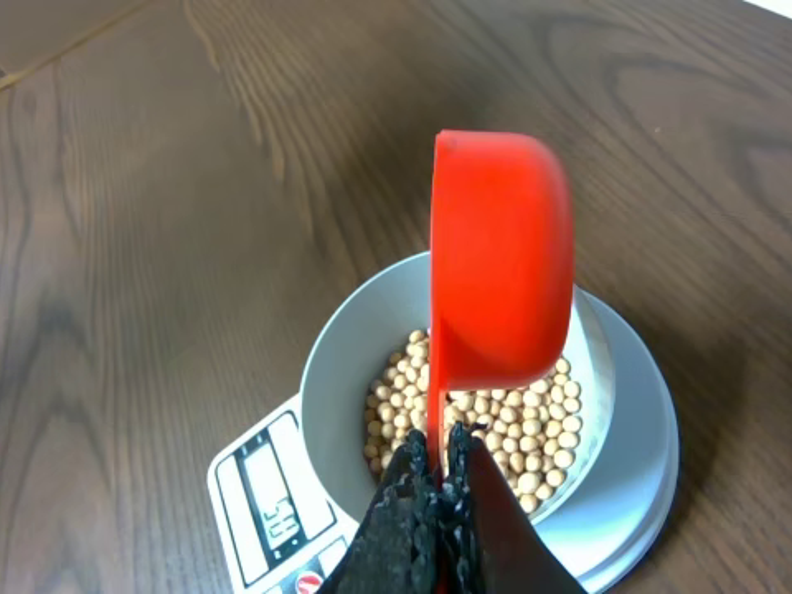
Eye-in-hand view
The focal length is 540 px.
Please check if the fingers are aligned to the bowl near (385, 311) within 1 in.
No
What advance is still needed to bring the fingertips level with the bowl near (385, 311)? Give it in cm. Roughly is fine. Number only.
14
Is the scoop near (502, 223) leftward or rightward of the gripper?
right
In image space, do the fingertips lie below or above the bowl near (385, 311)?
Below
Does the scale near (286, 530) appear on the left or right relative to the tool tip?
left
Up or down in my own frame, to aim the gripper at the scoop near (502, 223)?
up
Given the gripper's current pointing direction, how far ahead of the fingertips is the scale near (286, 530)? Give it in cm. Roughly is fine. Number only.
11
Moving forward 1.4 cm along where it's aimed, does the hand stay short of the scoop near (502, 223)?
Yes
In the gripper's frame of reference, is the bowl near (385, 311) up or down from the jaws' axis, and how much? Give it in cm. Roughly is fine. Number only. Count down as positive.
4
